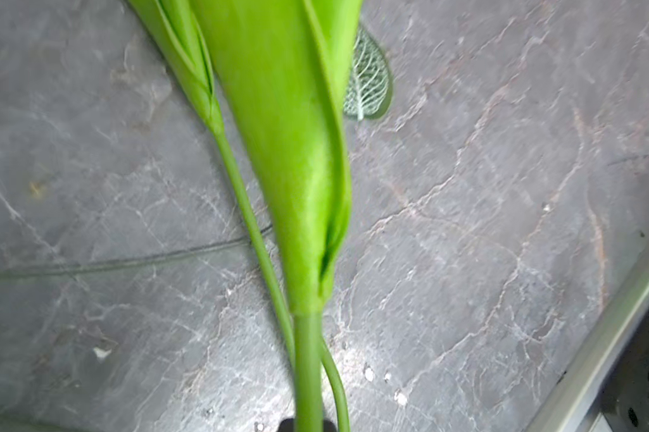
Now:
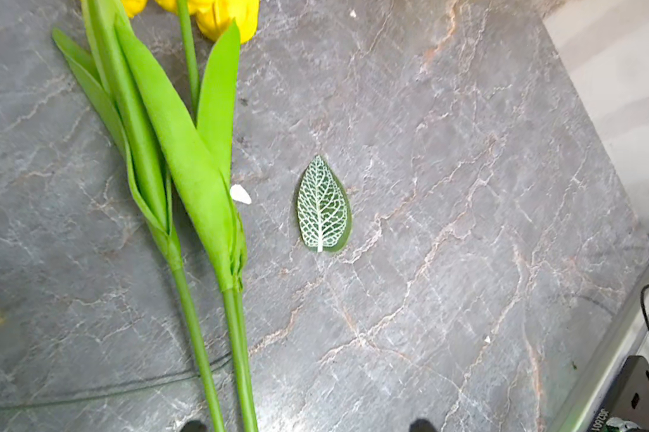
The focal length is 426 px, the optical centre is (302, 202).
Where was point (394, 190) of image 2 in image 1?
[437, 52]
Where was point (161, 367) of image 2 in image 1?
[205, 238]
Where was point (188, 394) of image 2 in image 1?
[236, 264]
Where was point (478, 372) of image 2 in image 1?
[538, 241]
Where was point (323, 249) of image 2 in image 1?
[364, 117]
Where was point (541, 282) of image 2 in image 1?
[604, 148]
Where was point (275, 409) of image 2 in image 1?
hidden
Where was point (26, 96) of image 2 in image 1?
out of view
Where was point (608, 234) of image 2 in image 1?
out of view
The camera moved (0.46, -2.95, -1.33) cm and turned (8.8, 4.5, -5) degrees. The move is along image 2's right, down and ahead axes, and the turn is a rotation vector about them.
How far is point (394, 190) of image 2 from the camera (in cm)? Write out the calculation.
Same point in image 1: (437, 52)
Lens distortion: small, but non-square pixels can throw off triangulation
Depth: about 27.9 cm
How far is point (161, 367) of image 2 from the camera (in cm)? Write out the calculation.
Same point in image 1: (205, 238)
Lens distortion: small, but non-square pixels can throw off triangulation
Depth: about 18.0 cm
